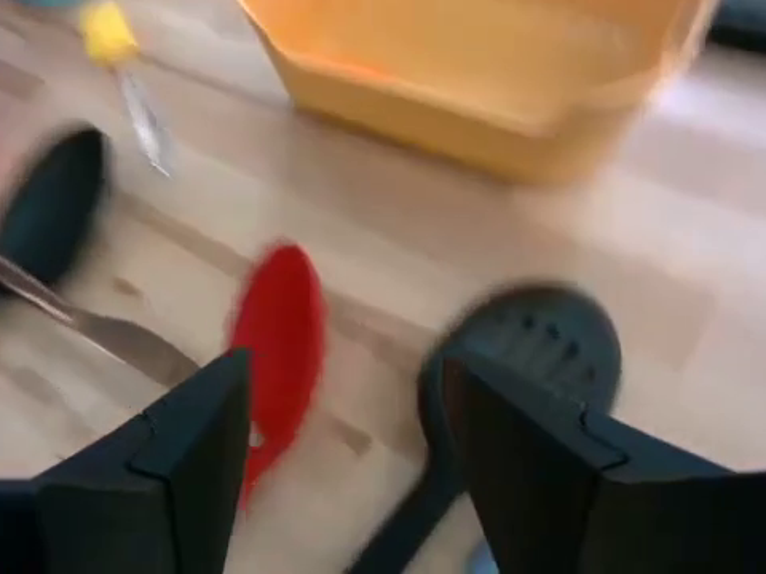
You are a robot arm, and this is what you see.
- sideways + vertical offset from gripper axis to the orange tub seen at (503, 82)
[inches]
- Right 3.9 inches; up 2.4 inches
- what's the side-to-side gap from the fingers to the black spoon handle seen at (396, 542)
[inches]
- Right 0.9 inches
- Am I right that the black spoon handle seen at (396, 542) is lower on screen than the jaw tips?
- Yes
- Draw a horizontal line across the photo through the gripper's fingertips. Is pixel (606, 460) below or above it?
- Below
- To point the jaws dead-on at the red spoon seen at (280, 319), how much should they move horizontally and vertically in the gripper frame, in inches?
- Left 0.9 inches; down 1.2 inches
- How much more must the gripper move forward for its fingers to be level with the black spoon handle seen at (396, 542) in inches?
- Roughly 2.2 inches
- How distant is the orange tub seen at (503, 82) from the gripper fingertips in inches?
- Roughly 9.6 inches
